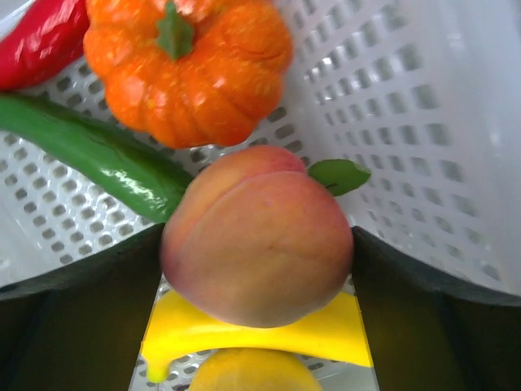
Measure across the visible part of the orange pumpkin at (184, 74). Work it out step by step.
True span ≈ 7.2 cm
Opposite edges: (95, 74), (284, 74)
Span in pixels = 284 - 95 = 189 px
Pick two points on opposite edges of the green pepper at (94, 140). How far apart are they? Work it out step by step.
True span ≈ 2.5 cm
Opposite edges: (76, 170), (104, 124)
Span in pixels = √((104 - 76)² + (170 - 124)²) = 54 px
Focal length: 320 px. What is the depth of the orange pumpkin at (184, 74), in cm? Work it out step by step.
Distance from the camera = focal length · true span / span in pixels = 320 · 7.2 / 189 = 12.2 cm
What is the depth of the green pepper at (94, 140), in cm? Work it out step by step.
Distance from the camera = focal length · true span / span in pixels = 320 · 2.5 / 54 = 14.8 cm
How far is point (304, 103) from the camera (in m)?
0.16
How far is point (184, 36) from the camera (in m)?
0.11
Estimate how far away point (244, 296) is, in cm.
10.7
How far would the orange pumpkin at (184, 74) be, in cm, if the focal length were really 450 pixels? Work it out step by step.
Distance from the camera = focal length · true span / span in pixels = 450 · 7.2 / 189 = 17.1 cm
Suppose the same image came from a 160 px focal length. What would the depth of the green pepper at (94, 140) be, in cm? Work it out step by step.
Distance from the camera = focal length · true span / span in pixels = 160 · 2.5 / 54 = 7.4 cm
